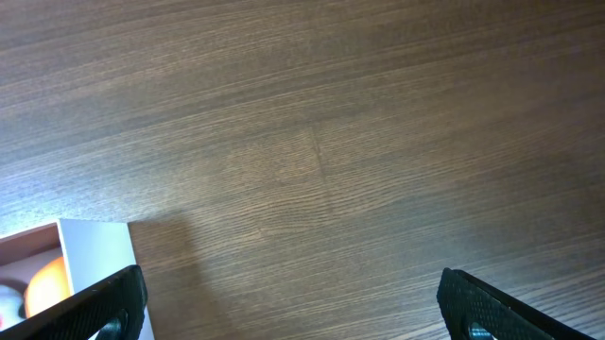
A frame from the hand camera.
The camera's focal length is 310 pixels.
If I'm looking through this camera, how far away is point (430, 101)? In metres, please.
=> About 0.338 metres.
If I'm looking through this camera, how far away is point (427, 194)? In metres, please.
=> About 0.316 metres.
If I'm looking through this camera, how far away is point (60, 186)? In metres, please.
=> About 0.315 metres.
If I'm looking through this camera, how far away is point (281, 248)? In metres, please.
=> About 0.303 metres.
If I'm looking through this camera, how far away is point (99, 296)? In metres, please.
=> About 0.072 metres.
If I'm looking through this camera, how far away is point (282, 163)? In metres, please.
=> About 0.321 metres.
